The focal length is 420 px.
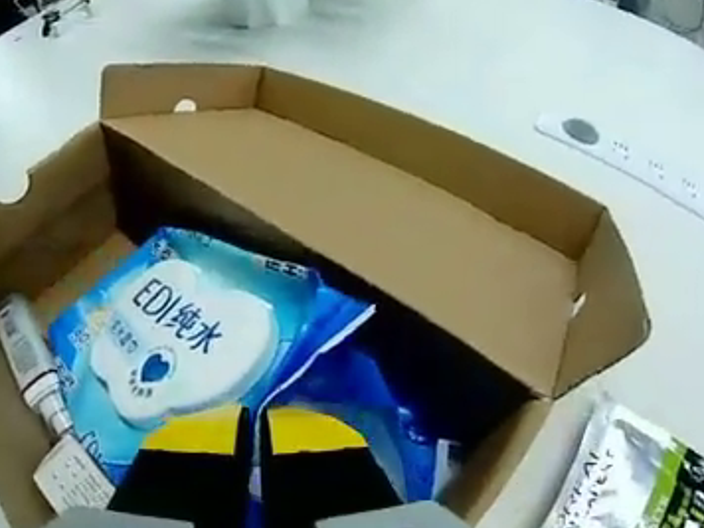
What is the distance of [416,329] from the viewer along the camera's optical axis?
14.5cm

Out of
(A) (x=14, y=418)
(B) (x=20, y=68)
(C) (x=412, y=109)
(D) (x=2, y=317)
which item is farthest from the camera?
(B) (x=20, y=68)

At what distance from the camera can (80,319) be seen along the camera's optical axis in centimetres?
17.9

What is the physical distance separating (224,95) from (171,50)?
30.2 cm

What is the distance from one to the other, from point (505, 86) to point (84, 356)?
442mm

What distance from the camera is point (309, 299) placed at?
14.4cm

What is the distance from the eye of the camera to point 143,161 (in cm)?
21.7

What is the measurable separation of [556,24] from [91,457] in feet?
2.41

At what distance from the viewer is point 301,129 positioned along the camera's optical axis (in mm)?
318

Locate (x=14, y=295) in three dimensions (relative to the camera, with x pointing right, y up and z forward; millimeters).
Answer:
(-224, -28, 214)

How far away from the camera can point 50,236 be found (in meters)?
0.23

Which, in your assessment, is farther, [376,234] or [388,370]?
[376,234]

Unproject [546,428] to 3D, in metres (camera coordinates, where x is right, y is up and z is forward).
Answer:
(0.109, -0.088, 0.195)

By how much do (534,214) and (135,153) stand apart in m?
0.25

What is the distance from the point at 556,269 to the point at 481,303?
0.09m

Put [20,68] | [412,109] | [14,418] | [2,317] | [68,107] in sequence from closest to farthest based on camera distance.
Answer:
1. [14,418]
2. [2,317]
3. [412,109]
4. [68,107]
5. [20,68]

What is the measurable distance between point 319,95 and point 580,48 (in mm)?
428

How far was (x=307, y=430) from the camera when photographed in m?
0.10

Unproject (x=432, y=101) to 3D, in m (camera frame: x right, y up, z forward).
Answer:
(0.083, 0.153, 0.379)

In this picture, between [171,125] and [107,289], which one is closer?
[107,289]

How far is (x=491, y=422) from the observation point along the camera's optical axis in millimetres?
141

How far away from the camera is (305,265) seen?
6.47 inches

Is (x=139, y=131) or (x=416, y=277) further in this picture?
(x=139, y=131)
